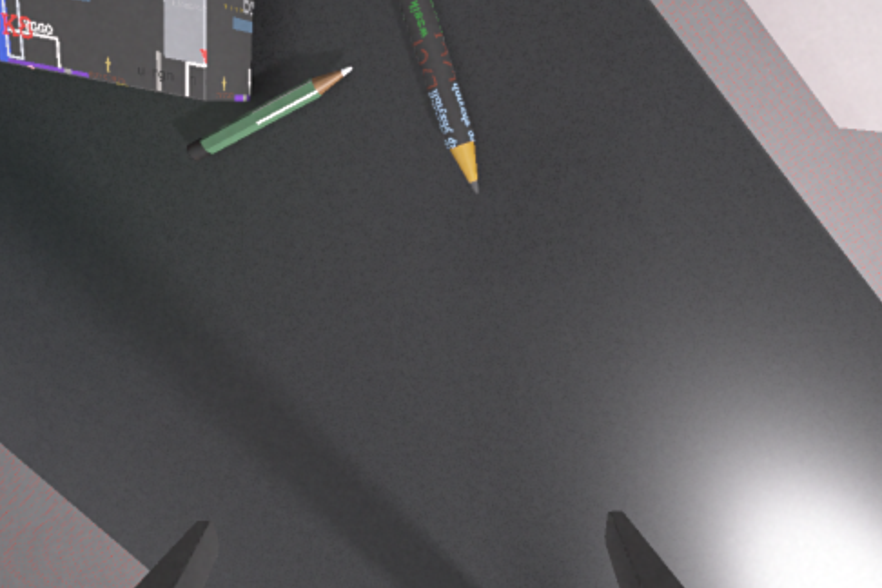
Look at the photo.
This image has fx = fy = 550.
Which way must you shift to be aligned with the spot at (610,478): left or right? Right
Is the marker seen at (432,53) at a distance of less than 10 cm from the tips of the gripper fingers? No
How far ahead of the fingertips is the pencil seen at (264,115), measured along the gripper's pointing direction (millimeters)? 209 mm
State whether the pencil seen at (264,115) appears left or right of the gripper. Left
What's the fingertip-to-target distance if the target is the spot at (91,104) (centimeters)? 32.1 cm
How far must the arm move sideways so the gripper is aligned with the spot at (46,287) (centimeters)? Left 25.9 cm
